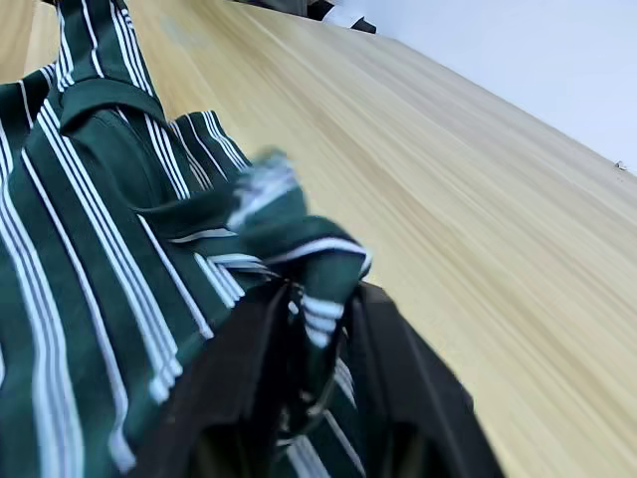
Quick one: the spot at <530, 125> nearer the lens than the spot at <203, 289>?
=> no
Tell me the distance from the camera to the spot at <251, 308>. Round it.
=> 7 cm
For this image, determine the depth of the spot at <425, 354>. Round it.
=> 7 cm
Tell me if the spot at <476, 353> is farther away than the spot at <141, 263>.
=> yes
